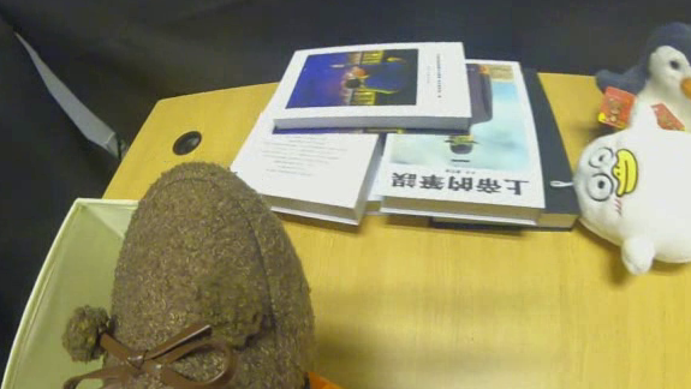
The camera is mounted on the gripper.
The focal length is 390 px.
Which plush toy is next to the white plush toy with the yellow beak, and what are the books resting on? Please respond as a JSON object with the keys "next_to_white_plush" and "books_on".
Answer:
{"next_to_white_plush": "penguin plush toy", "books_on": "table"}
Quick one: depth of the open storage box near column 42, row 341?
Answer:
26.4 cm
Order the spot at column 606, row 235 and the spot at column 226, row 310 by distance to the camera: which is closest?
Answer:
the spot at column 226, row 310
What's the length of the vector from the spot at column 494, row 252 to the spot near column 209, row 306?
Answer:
34.5 cm
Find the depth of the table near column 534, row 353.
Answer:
31.5 cm
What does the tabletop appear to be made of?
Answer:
Wood or wood-effect laminate
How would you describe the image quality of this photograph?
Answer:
The image is somewhat soft and grainy, with fine details such as small print being difficult to read.
